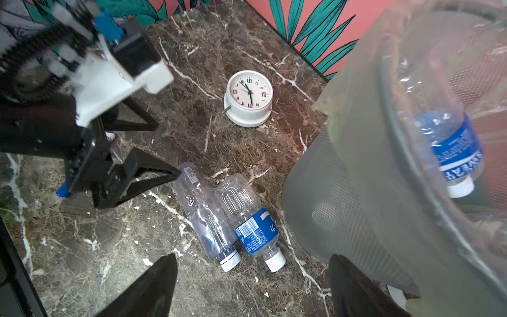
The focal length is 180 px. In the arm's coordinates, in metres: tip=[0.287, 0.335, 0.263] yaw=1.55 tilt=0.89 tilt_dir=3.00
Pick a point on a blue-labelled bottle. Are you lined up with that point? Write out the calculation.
Blue-labelled bottle: at (252, 221)
Spot straight below the gripper: (230, 253)
Gap right in the picture ≈ 0.032 m
Gap up in the picture ≈ 0.042 m
Picture right, in the arm's axes = (cos(yaw), sin(yaw)) = (cos(1.55), sin(1.55)) = (0.021, 1.000)
Picture up, in the arm's axes = (-sin(yaw), cos(yaw)) = (-1.000, 0.021)
Move = gap right × picture right + gap up × picture up = 0.032 × (0.021, 1.000) + 0.042 × (-1.000, 0.021) = (-0.041, 0.033) m
New position = tip + move = (0.287, 0.335) + (-0.041, 0.033) = (0.246, 0.368) m
Distance to move = √((-0.041)² + 0.033²) = 0.053 m
Lined up (within 0.02 m)? 0.053 ≥ 0.02, so no
